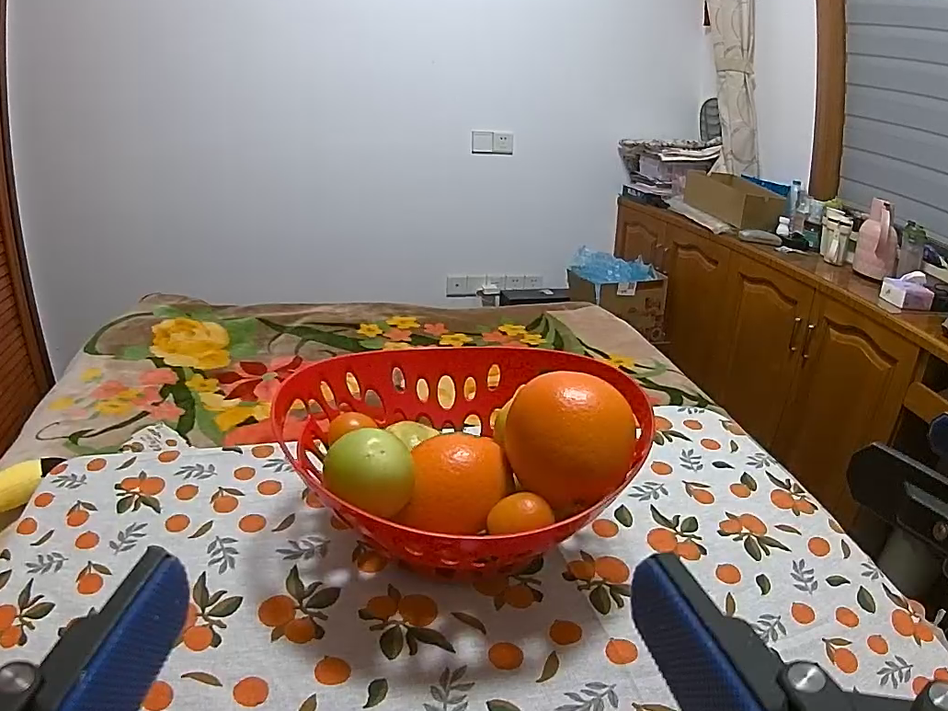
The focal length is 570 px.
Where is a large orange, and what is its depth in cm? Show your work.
Location: (573, 429)
Edges: (539, 377), (602, 496)
Apparent size = sqrt((602 - 539)^2 + (496 - 377)^2) = 135 px
Real size: about 7.8 cm
Depth = focal length * real size / apparent size = 570 * 7.8 / 135 = 32.9 cm
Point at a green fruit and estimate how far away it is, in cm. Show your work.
Location: (369, 466)
Edges: (330, 448), (412, 489)
Apparent size = sqrt((412 - 330)^2 + (489 - 448)^2) = 92 px
Real size: about 4.9 cm
Depth = focal length * real size / apparent size = 570 * 4.9 / 92 = 30.4 cm
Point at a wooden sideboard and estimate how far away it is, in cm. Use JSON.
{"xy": [793, 341], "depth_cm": 136.2}
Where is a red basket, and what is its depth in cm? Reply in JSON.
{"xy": [409, 383], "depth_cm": 46.9}
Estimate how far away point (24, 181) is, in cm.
178.1
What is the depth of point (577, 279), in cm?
206.6
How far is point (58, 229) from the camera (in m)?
1.91
